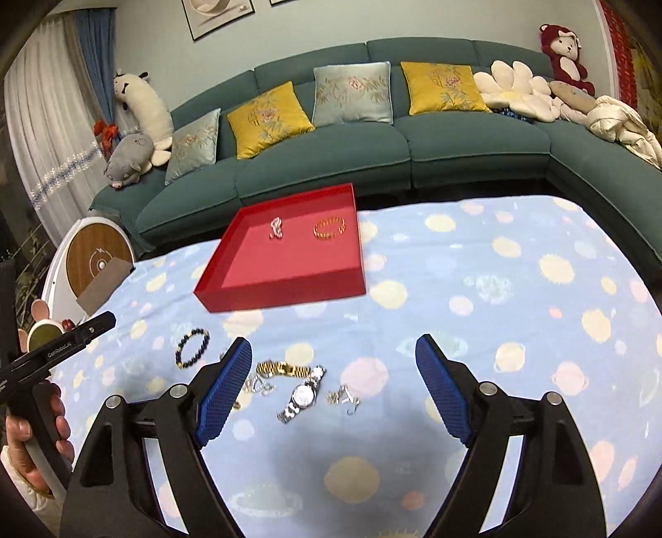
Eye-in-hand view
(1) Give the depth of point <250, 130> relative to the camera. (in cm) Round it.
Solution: Roughly 114cm.
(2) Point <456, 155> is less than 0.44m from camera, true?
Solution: No.
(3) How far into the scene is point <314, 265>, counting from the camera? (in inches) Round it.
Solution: Roughly 15in.
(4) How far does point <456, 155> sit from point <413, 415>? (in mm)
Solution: Roughly 904mm.
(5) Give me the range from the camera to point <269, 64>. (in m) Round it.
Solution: Roughly 1.17m.
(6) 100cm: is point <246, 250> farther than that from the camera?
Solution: No.
